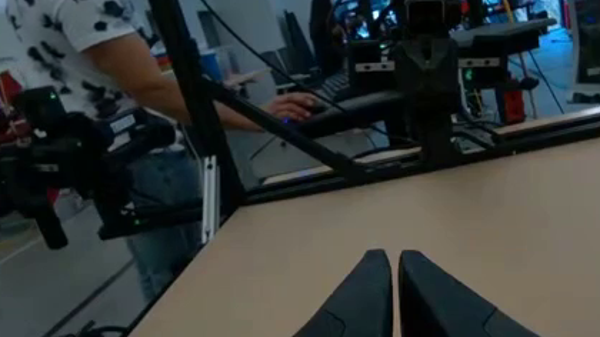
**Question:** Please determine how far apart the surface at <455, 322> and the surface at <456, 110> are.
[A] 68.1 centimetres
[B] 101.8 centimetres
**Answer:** [A]

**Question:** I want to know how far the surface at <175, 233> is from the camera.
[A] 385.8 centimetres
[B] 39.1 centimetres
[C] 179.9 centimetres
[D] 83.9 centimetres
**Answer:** [D]

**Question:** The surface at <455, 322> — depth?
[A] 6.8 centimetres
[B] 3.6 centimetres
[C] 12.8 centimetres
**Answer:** [A]

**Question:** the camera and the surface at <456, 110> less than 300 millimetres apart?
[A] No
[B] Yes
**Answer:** [A]

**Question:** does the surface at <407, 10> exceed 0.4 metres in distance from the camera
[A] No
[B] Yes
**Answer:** [B]

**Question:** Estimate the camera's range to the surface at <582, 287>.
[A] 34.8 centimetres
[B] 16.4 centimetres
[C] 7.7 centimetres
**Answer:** [A]

